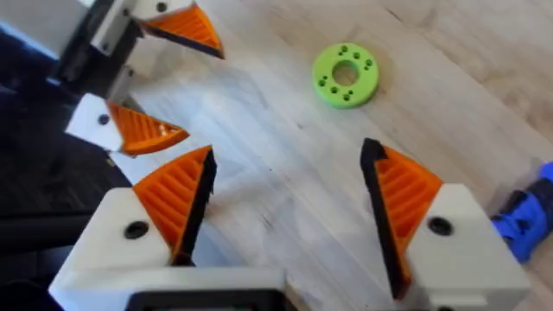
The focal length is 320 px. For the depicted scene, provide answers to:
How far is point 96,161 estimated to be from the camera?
150.3 cm

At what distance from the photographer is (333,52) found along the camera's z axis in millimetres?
449

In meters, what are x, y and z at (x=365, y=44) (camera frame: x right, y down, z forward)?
(0.126, -0.160, 0.472)

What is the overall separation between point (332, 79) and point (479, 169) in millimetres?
225

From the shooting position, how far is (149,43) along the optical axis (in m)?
0.533

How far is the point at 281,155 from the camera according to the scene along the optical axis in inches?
17.91

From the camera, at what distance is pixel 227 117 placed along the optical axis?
481 millimetres

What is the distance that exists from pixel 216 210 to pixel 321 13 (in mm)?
342

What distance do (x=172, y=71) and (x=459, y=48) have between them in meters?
0.435

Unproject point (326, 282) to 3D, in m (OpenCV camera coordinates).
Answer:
(0.059, 0.169, 0.407)

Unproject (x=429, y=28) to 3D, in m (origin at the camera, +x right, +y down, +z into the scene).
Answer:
(0.217, -0.180, 0.462)

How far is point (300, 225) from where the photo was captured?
42.9 cm

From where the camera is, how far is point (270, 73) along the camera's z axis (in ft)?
1.593

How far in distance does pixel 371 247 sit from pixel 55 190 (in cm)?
161.1

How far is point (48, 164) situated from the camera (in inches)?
60.49

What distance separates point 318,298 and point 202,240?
0.175 meters

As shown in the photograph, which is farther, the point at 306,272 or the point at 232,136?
the point at 232,136

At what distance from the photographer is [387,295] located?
0.391 meters

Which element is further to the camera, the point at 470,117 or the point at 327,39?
the point at 327,39

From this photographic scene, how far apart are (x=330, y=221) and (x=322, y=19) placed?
30.8cm

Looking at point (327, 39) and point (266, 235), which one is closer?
point (266, 235)
